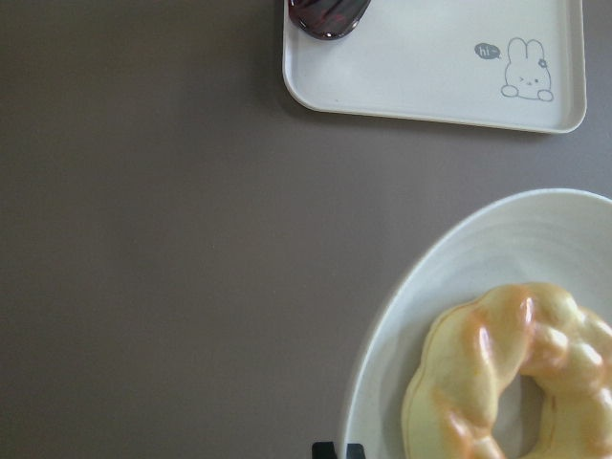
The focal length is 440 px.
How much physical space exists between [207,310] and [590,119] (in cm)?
42.1

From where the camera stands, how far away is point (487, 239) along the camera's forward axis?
190mm

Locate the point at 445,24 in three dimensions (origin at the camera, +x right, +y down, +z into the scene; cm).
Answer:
(13.1, -19.7, 42.0)

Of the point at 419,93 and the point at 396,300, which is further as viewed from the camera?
the point at 419,93

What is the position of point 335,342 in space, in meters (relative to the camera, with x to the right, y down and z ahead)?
(0.024, 0.092, 0.371)

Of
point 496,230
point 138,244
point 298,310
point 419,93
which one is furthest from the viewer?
point 419,93

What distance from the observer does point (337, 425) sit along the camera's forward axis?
1.199ft

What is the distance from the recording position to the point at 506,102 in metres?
0.428

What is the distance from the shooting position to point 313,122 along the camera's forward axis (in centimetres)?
38.3

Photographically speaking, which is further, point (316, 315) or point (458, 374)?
point (316, 315)

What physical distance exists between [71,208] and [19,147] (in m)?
0.058

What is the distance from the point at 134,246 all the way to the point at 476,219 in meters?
0.257

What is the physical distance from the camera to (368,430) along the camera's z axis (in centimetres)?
16.8

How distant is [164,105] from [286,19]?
0.125 m

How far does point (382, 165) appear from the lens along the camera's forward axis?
1.295 feet

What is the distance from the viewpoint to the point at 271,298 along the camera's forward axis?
0.362 metres

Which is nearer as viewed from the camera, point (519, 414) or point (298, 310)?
point (519, 414)

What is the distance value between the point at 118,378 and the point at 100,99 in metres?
0.213

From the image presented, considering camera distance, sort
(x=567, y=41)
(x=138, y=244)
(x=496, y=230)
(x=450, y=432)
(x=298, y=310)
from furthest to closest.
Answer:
(x=567, y=41), (x=298, y=310), (x=138, y=244), (x=496, y=230), (x=450, y=432)

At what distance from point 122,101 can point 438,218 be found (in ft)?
0.930

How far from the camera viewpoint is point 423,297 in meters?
0.180

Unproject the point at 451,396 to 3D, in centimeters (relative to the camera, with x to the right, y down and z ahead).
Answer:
(5.3, 6.0, 16.3)

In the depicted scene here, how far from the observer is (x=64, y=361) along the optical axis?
1.060ft
